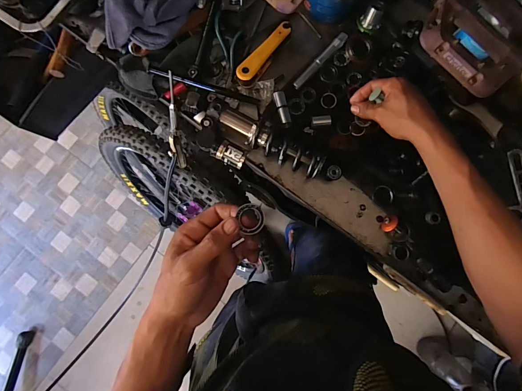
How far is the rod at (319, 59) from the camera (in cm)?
55.5
